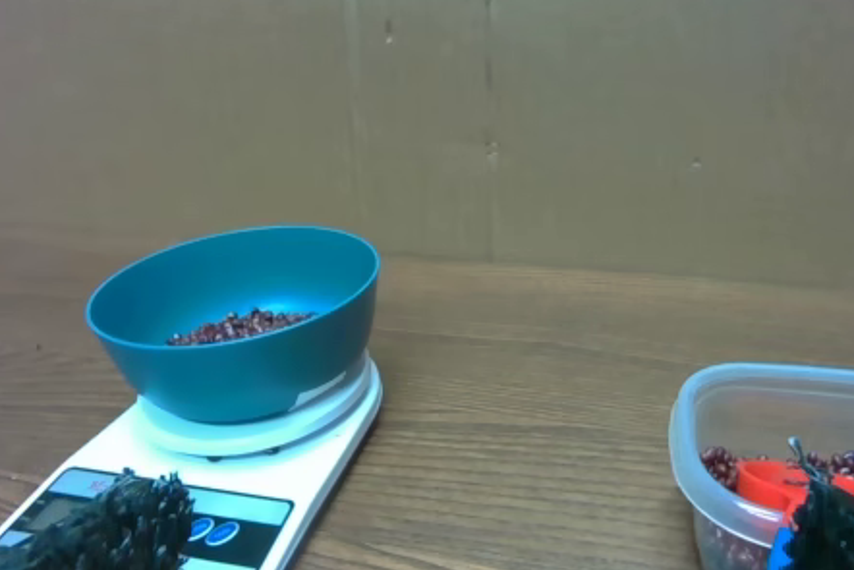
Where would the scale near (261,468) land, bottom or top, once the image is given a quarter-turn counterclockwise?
bottom

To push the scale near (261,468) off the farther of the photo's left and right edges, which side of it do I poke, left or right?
left

